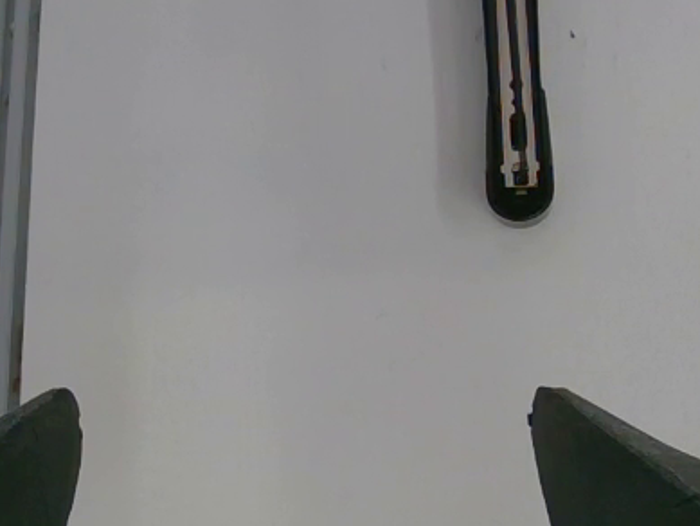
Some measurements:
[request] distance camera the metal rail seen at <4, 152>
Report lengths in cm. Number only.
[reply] 43.5
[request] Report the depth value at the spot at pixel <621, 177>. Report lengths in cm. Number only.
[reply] 34.7
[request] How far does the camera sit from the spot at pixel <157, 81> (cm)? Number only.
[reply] 41.3
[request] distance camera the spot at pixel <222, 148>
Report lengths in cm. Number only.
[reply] 39.3
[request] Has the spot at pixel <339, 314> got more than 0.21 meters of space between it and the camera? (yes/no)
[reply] Yes.
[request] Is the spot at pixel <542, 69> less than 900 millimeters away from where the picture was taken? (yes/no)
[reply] Yes.
